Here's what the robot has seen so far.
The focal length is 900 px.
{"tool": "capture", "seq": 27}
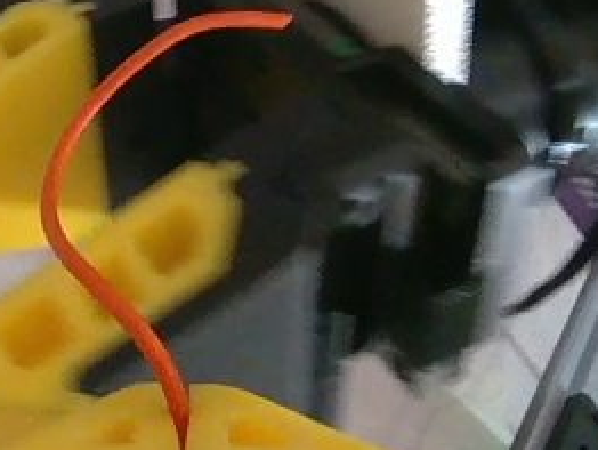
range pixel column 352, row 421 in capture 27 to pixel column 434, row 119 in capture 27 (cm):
29
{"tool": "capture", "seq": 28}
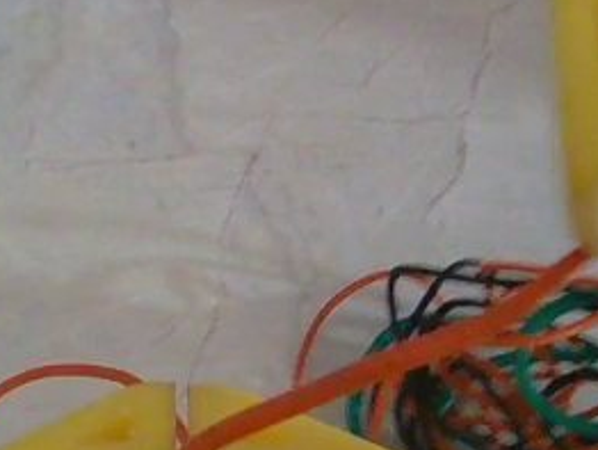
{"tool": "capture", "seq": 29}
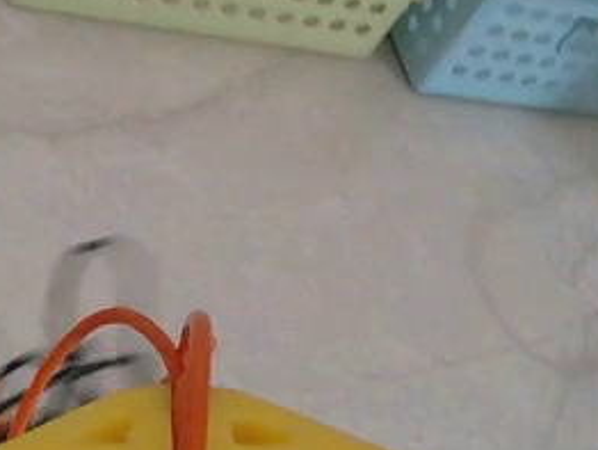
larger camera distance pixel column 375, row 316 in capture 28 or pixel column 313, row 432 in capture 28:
pixel column 375, row 316 in capture 28
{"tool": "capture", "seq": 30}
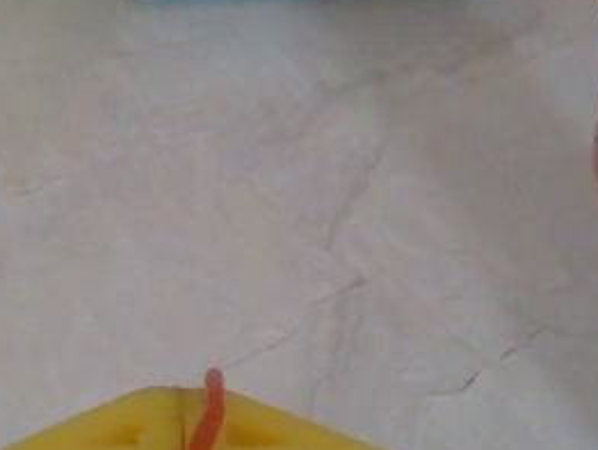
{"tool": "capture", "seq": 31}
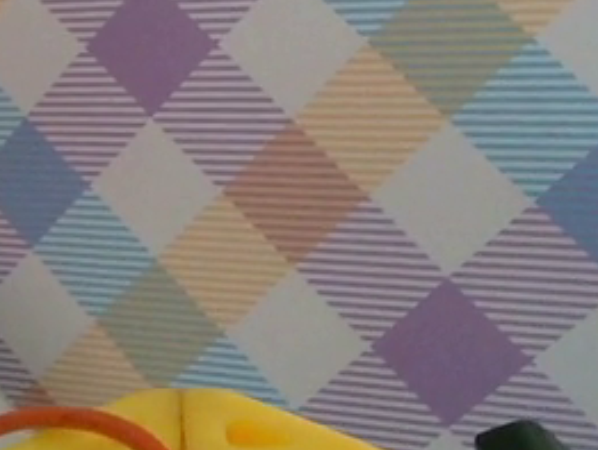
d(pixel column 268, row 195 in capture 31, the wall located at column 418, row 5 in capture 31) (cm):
20
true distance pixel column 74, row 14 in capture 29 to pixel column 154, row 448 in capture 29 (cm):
35
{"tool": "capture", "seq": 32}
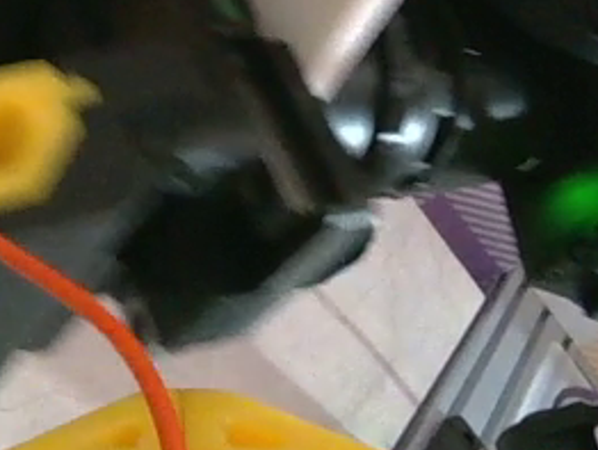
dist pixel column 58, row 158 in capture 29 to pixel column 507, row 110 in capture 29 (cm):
26
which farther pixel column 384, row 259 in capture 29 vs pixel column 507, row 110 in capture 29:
pixel column 507, row 110 in capture 29
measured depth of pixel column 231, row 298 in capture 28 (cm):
21
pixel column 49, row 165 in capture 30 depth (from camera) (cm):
30
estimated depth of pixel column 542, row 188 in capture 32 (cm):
22
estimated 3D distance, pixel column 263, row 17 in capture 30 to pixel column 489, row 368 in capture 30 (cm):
16
